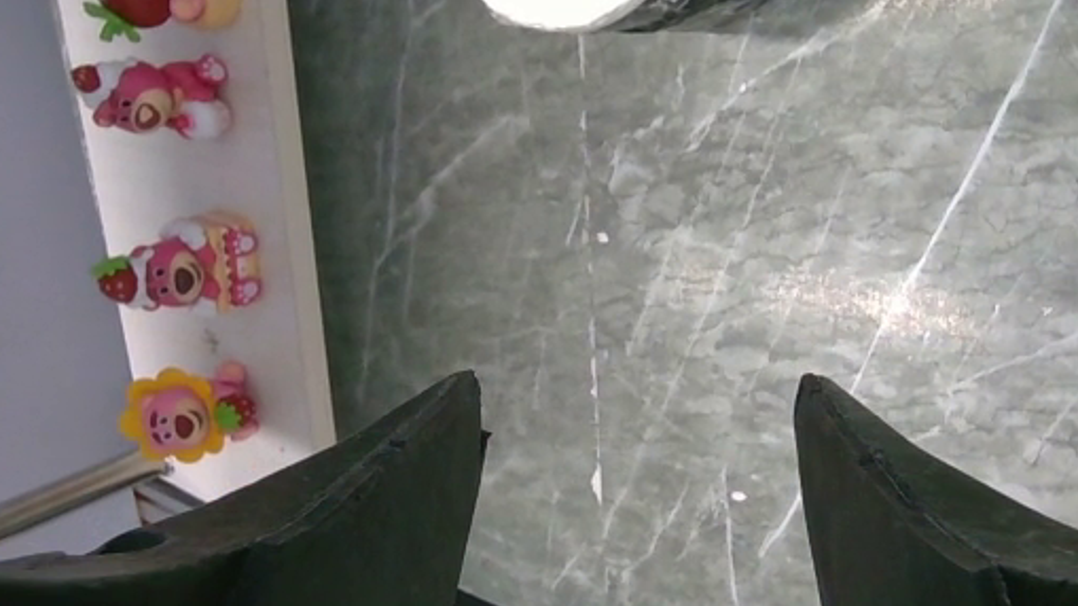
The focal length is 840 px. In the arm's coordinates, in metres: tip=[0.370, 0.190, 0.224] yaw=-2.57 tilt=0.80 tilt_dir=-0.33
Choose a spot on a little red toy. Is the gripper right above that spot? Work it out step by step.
Little red toy: pixel (138, 96)
Going straight down, the gripper lands at: (952, 212)
Offset right in the picture ≈ -0.355 m
Offset up in the picture ≈ 0.041 m
Picture right, in the arm's axes = (cos(yaw), sin(yaw)) = (cos(-2.57), sin(-2.57)) = (-0.841, -0.541)
Picture up, in the arm's axes = (-sin(yaw), cos(yaw)) = (0.541, -0.841)
Move = offset right * picture right + offset up * picture up = -0.355 * (-0.841, -0.541) + 0.041 * (0.541, -0.841) = (0.321, 0.158) m
Target = tip + move = (0.370, 0.190) + (0.321, 0.158) = (0.691, 0.348) m
Length of the move = sqrt(0.321^2 + 0.158^2) = 0.358 m
Lined up (within 0.02 m)? 0.358 >= 0.02, so no
